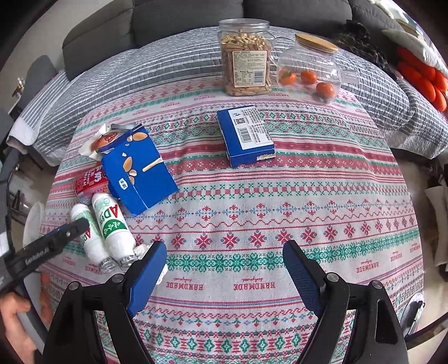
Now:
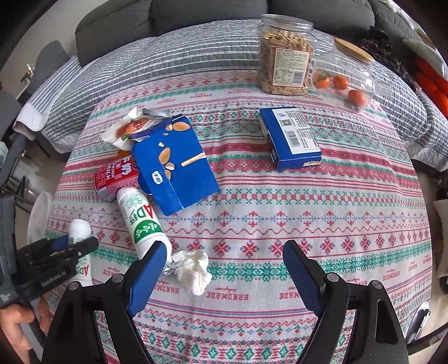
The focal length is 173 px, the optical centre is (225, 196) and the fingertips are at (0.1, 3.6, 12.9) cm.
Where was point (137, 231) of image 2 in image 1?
[104, 229]
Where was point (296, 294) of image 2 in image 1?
[251, 286]
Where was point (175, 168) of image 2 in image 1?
[138, 174]
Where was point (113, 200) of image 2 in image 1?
[90, 204]
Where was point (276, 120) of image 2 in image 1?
[231, 120]
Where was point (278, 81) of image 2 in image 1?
[239, 83]
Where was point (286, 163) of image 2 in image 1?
[238, 159]
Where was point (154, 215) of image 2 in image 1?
[120, 214]
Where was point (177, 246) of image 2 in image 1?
[142, 241]
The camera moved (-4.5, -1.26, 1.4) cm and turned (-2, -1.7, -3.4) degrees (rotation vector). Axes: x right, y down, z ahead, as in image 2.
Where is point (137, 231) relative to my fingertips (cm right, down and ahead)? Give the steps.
In image 1: (104, 229)
Lens distortion: too large to triangulate
Depth by eye ≈ 15.2 cm
Right of the camera ≈ -8.6 cm
Down from the camera ≈ 3.4 cm
From the fingertips = (right, down, depth) - fingertips = (-8.6, 3.4, 15.2) - (0.1, 3.6, 12.9) = (-8.7, -0.2, 2.3) cm
Would closing now pinch that exact spot? no
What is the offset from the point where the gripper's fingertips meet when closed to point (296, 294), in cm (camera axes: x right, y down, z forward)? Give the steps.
In image 1: (251, 286)
Lens distortion: too large to triangulate
Depth by eye ≈ 14.0 cm
Right of the camera ≈ 6.9 cm
Down from the camera ≈ 9.6 cm
From the fingertips = (right, down, depth) - fingertips = (6.9, 9.6, 14.0) - (0.1, 3.6, 12.9) = (6.8, 6.0, 1.1) cm
Would closing now pinch that exact spot? no
